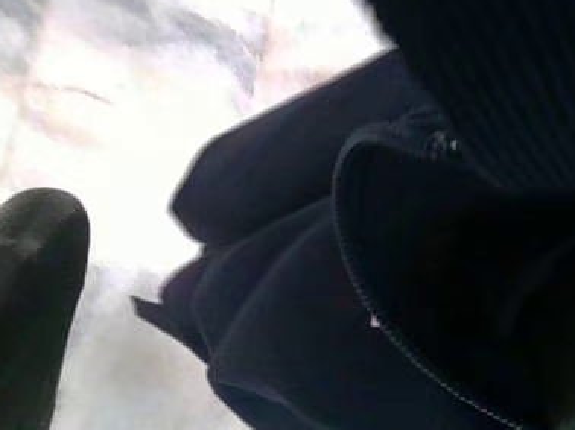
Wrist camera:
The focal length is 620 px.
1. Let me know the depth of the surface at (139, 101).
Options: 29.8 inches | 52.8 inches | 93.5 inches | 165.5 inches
29.8 inches
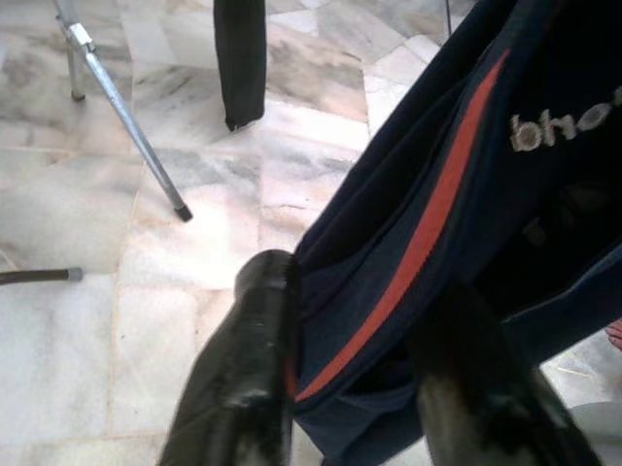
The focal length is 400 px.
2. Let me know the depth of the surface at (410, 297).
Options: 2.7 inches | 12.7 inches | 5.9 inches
2.7 inches
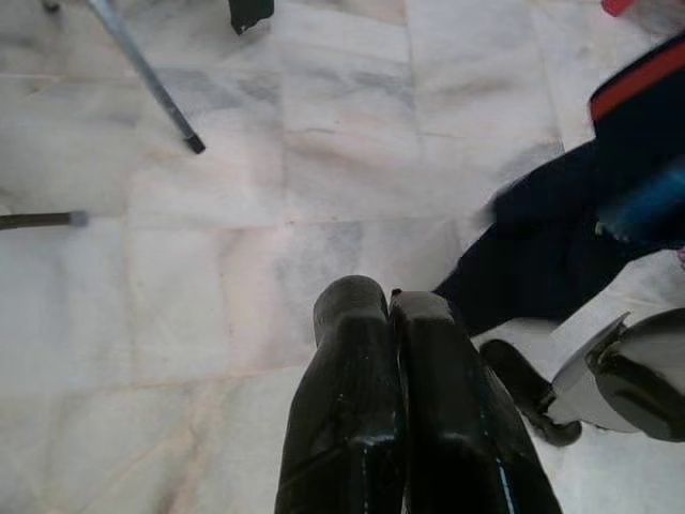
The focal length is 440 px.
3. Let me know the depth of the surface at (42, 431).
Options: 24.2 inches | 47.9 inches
24.2 inches
